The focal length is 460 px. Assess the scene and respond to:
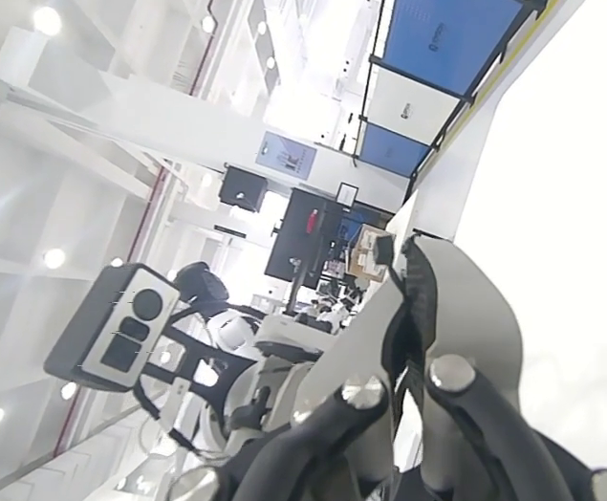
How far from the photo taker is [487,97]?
3.338 meters

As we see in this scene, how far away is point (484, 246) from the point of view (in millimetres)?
543

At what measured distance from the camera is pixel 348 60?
664.8cm

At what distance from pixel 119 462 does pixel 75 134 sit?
5225 mm

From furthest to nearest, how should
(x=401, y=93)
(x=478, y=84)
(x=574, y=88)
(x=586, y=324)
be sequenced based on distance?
(x=401, y=93)
(x=478, y=84)
(x=574, y=88)
(x=586, y=324)

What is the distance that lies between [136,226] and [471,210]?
814.8 cm

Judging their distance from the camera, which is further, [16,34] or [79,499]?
[79,499]

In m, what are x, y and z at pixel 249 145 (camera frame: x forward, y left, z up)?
(5.671, 0.505, 1.276)

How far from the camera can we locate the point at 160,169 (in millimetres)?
7944

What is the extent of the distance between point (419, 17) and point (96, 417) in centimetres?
801.7

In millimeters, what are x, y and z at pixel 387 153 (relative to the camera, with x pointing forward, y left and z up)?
(5538, -1191, 1262)

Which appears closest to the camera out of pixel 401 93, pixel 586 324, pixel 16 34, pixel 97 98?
pixel 586 324

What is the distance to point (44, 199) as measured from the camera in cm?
659.9

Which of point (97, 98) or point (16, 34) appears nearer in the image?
point (16, 34)

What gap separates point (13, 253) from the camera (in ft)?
21.014

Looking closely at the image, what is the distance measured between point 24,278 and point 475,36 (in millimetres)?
6236

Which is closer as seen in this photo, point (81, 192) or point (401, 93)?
point (401, 93)

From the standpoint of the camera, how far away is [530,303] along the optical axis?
0.364 m

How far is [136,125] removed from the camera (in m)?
5.774

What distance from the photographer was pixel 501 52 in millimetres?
3219

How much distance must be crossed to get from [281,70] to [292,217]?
148.98 inches

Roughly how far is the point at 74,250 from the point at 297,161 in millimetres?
3760

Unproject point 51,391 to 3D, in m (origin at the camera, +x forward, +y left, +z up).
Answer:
(7.585, 3.589, -2.161)
